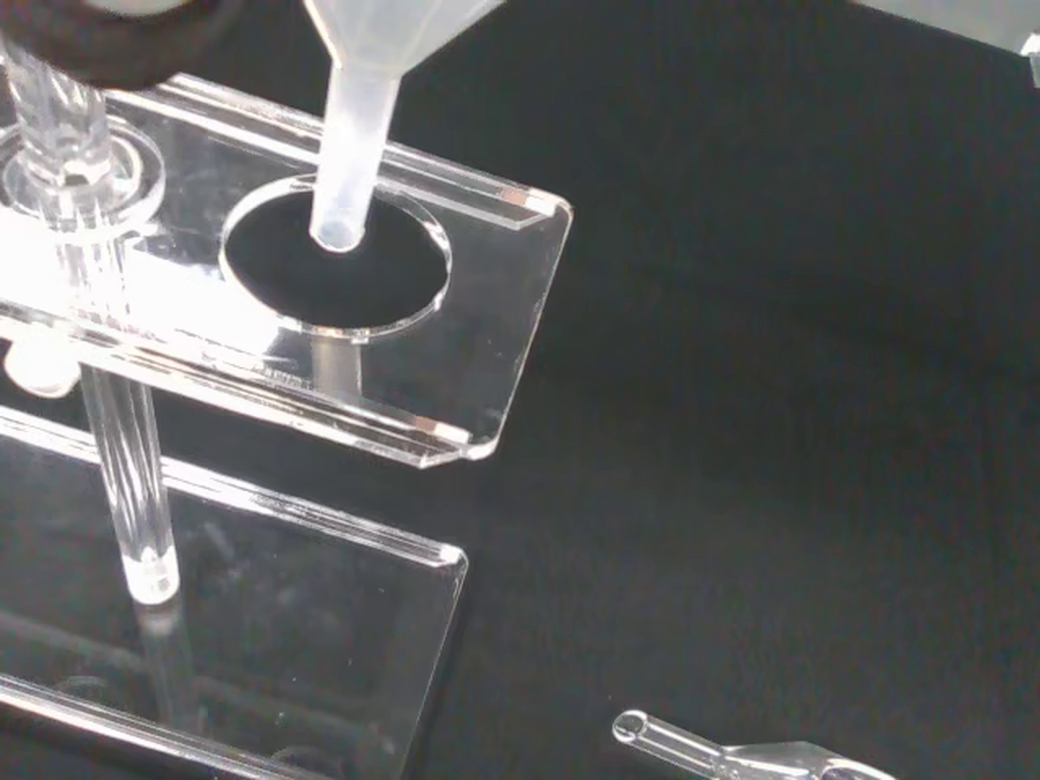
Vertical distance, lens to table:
0.333 metres
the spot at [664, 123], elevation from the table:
0.000 metres
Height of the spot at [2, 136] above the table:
0.185 metres
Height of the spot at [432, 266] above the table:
0.186 metres
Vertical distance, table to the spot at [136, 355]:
0.181 metres
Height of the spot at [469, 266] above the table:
0.185 metres
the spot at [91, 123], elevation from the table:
0.196 metres
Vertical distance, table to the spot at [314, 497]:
0.000 metres
